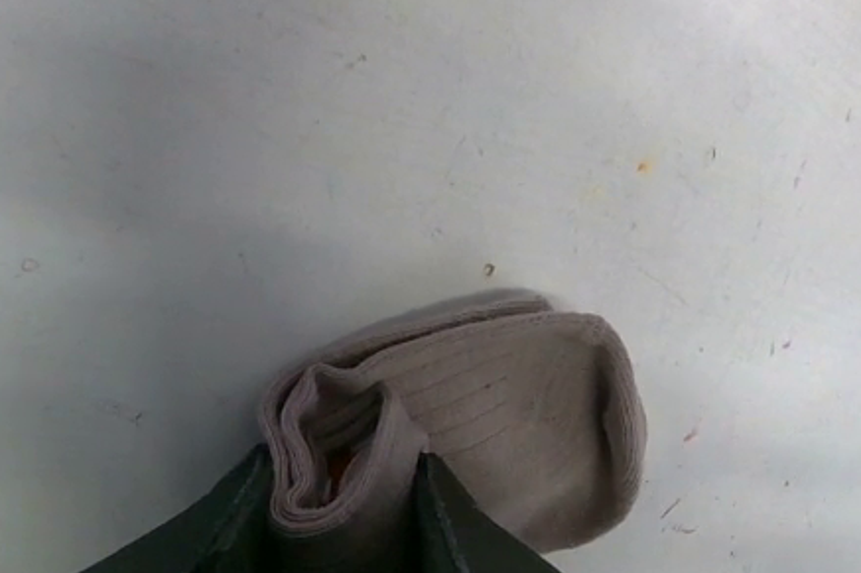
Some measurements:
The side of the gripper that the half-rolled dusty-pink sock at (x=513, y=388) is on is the right.
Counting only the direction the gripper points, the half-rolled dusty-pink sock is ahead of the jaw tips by 1.0 in.
